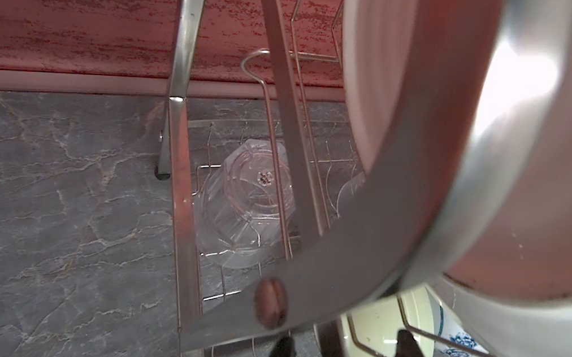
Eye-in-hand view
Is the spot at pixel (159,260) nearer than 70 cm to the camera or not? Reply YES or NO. YES
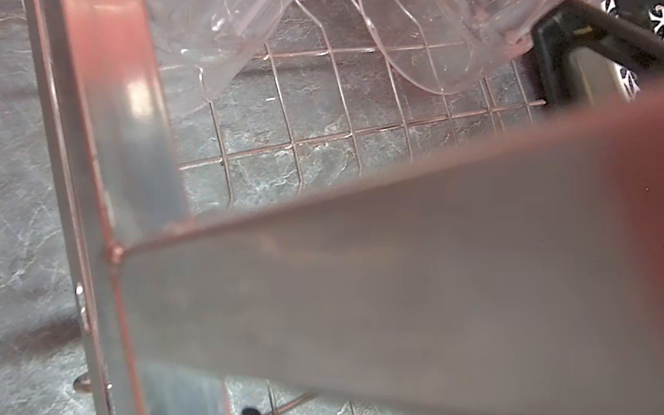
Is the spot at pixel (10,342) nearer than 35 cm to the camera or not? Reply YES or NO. YES
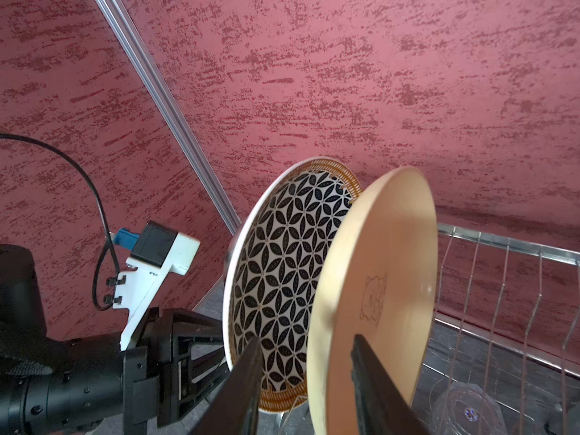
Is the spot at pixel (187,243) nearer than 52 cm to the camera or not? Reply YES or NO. YES
